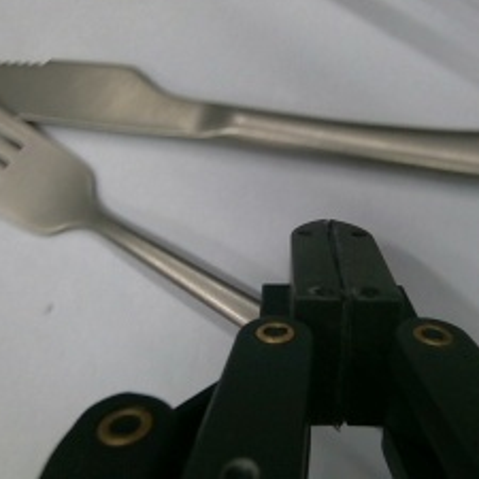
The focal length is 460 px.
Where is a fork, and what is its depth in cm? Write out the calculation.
Position in the image: (22, 175)
Opposite edges: (33, 232), (80, 158)
Size in the image = √((80 − 33)² + (232 − 158)²) = 88 px
Physical size ≈ 2.2 cm
Distance = focal length × physical size ÷ size in the image = 460 × 2.2 ÷ 88 = 11.5 cm
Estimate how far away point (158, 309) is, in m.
0.110
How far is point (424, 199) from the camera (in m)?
0.115
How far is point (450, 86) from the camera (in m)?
0.122
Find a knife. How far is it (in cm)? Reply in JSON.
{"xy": [79, 94], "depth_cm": 12.8}
